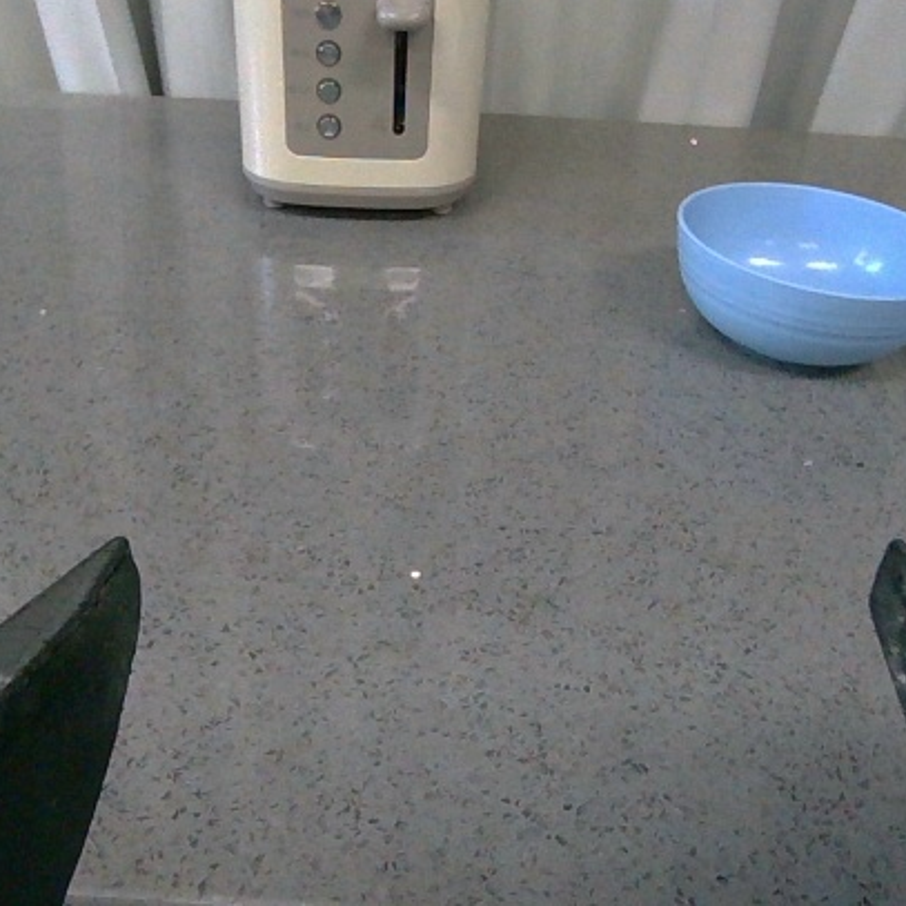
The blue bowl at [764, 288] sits 32 cm from the gripper's fingertips.
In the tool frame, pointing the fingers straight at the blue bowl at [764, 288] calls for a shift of 14 cm right and 9 cm down.
